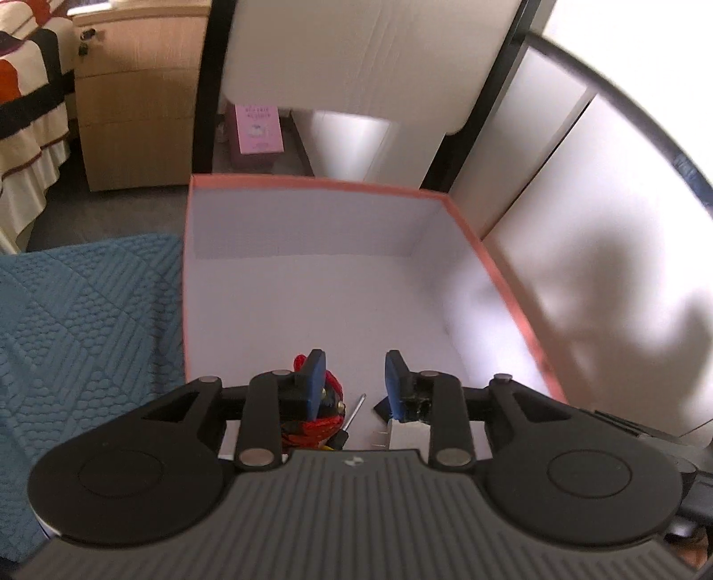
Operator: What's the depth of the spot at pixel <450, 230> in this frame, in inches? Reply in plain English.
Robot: The distance from the camera to the spot at pixel <450, 230> is 14.7 inches.
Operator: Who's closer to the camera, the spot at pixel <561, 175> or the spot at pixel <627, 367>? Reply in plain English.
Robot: In the comparison between the spot at pixel <561, 175> and the spot at pixel <627, 367>, the closer to the camera is the spot at pixel <627, 367>.
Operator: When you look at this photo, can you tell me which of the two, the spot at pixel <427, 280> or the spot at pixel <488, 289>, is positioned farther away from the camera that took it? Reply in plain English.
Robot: Checking the spot at pixel <427, 280> against the spot at pixel <488, 289>, the farther from the camera turns out to be the spot at pixel <427, 280>.
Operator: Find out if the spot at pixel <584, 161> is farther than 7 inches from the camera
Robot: yes
